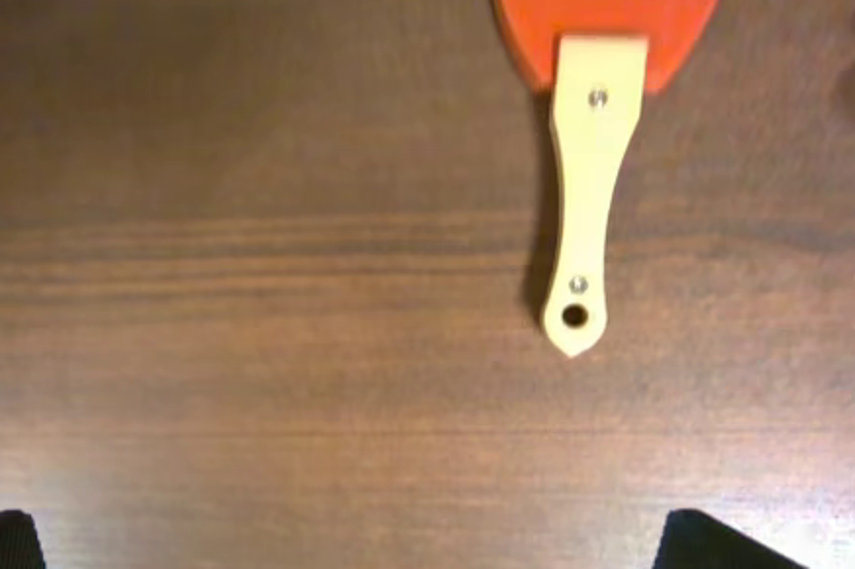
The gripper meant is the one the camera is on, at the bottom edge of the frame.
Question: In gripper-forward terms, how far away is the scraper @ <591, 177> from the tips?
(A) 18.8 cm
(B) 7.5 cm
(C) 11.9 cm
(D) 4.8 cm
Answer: (A)

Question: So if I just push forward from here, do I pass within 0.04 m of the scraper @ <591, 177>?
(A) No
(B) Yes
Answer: (A)

